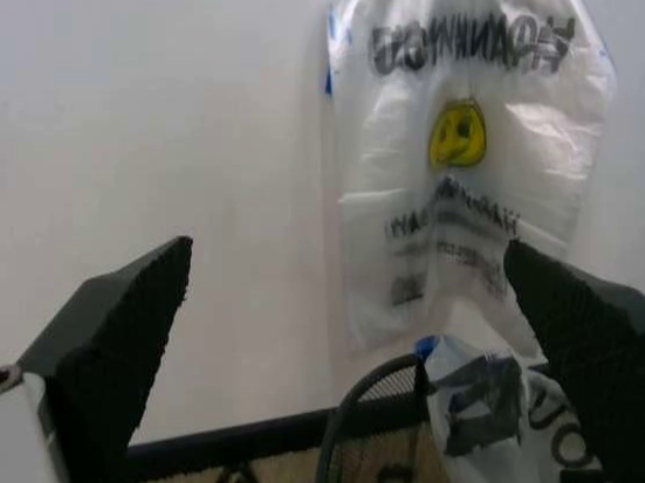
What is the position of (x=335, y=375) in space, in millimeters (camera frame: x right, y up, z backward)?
(18, -145, -544)

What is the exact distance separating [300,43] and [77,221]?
0.884ft

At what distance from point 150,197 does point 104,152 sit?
0.175ft

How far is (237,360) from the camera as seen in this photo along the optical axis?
1.618 ft

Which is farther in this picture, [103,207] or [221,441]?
[221,441]

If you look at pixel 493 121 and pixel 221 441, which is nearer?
pixel 493 121

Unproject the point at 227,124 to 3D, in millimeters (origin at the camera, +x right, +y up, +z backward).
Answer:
(-100, 92, -398)

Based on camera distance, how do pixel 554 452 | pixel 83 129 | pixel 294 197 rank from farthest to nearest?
pixel 294 197
pixel 83 129
pixel 554 452

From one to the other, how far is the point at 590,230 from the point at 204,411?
1.991 feet

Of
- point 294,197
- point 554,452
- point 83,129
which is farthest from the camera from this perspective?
point 294,197

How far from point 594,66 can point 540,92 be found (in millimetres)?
44

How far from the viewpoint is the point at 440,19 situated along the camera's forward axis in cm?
38.4

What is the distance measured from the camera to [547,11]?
0.364m

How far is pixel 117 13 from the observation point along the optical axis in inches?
13.44

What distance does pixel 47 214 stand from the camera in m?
0.378

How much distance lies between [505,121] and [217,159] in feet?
1.009

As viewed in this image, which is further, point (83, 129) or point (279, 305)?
point (279, 305)

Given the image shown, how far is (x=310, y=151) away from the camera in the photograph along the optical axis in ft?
1.415

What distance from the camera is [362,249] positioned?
418mm

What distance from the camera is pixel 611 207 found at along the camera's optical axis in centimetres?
58.8

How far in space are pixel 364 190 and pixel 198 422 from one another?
32.9cm

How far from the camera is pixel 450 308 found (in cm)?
53.9

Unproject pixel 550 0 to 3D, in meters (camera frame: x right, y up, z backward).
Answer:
(0.214, 0.169, -0.360)
